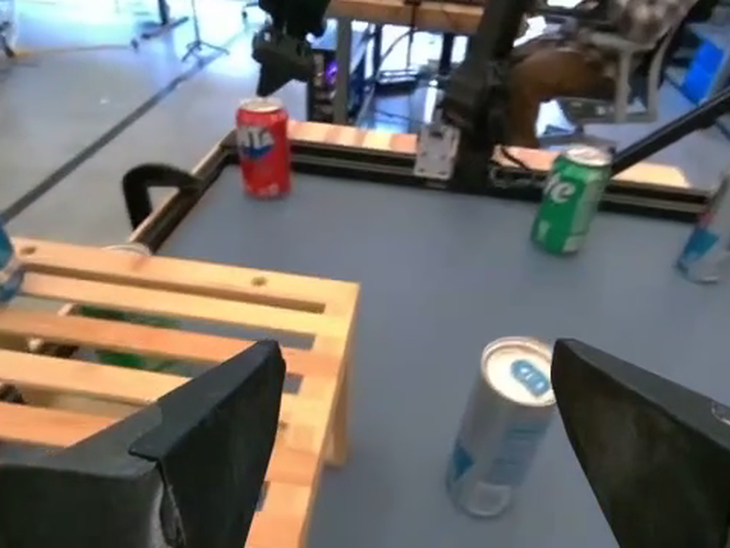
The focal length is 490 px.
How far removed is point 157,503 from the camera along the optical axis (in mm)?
57

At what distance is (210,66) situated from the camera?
388.2 cm

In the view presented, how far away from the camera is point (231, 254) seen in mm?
587

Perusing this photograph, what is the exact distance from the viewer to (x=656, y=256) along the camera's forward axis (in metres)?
0.639

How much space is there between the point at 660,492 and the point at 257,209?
64.1cm

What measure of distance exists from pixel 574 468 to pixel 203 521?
400 millimetres

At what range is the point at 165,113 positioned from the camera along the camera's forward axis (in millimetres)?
3121

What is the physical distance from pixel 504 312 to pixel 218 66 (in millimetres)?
3965

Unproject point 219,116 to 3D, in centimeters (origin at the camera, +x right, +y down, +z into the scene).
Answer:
(-91.5, -99.3, 311.7)

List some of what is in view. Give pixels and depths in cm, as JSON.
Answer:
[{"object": "silver can", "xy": [498, 426], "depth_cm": 28.7}]

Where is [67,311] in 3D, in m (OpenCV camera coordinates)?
(-0.160, 0.020, 0.265)

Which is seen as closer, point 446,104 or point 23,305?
point 23,305

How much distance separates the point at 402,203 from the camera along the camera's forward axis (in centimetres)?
71.1

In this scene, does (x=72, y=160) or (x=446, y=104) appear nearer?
(x=446, y=104)

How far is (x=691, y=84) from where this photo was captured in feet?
11.685

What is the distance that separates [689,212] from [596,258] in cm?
20.5

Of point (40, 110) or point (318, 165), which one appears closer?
point (318, 165)

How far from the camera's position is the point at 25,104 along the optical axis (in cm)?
306.7
